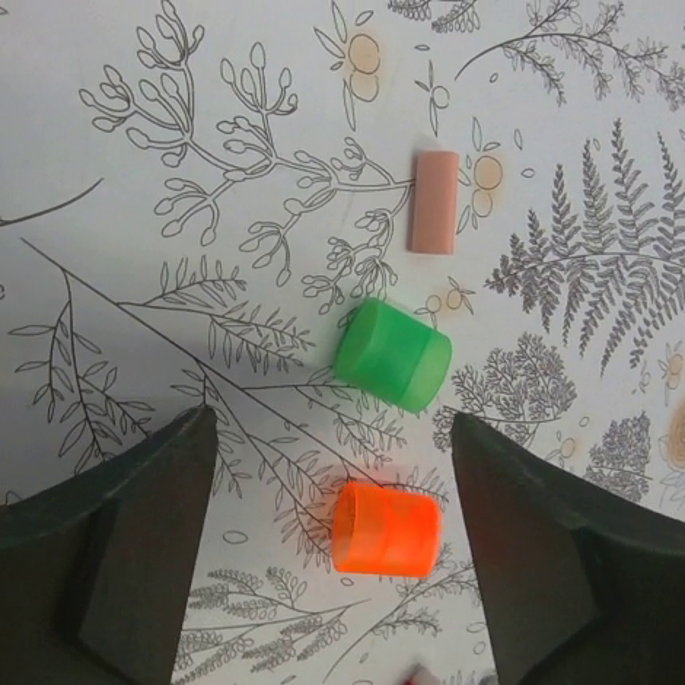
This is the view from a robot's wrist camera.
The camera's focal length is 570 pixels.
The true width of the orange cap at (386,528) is four centimetres.
